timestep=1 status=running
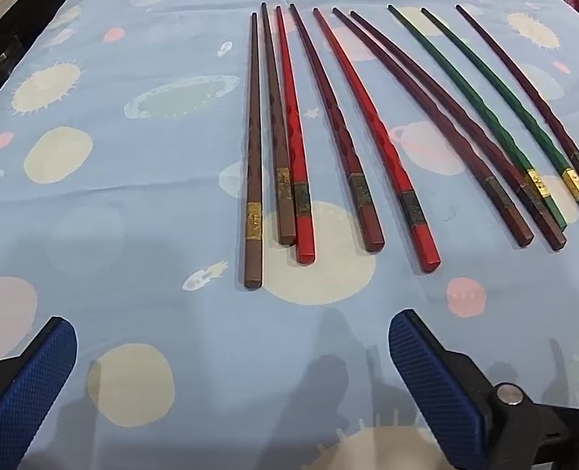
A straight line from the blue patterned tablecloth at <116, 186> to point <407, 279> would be 14.9 cm long.
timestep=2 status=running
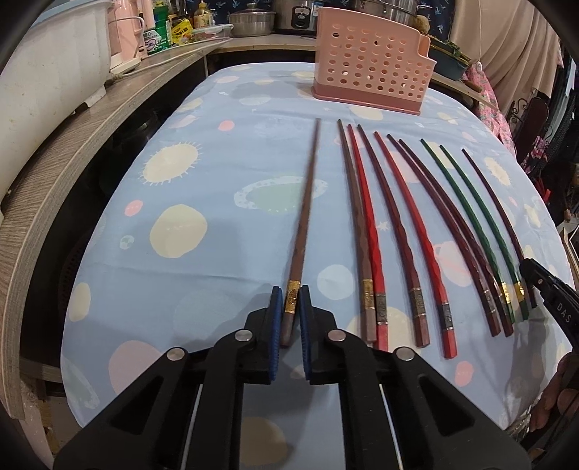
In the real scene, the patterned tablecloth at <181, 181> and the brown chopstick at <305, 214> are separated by 11.6 cm, point to point.
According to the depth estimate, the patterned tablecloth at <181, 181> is 17.9 cm from the camera.
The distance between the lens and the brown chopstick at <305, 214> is 16.1 cm.
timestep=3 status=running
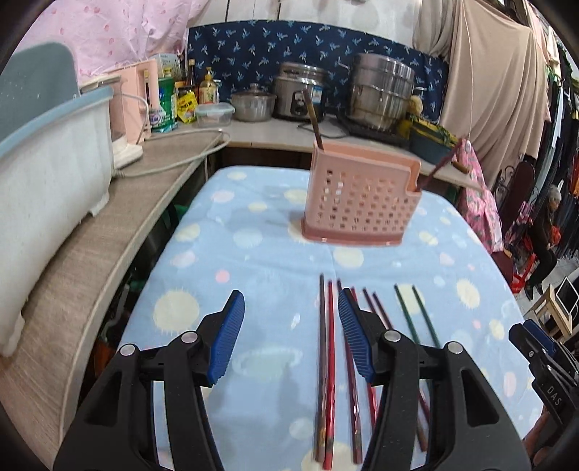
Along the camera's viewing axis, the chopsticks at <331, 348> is 22.1 cm out.
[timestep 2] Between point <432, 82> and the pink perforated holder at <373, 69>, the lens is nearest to the pink perforated holder at <373, 69>.
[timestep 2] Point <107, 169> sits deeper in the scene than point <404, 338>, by 25.5 cm.
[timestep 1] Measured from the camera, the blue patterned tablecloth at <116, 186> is 18.4 cm away.
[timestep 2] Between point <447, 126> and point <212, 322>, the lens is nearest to point <212, 322>.
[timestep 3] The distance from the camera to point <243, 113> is 76.0 cm.
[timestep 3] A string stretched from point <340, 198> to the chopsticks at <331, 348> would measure 19.9 cm.
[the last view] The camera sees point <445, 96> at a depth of 81.9 cm.
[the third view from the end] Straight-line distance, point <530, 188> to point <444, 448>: 15.5 cm.
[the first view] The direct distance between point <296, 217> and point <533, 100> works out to 20.5 cm.
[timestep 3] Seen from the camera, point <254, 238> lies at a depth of 34.6 cm.
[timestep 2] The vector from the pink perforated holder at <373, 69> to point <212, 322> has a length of 34.5 cm.
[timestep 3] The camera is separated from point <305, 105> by 78.9 cm.
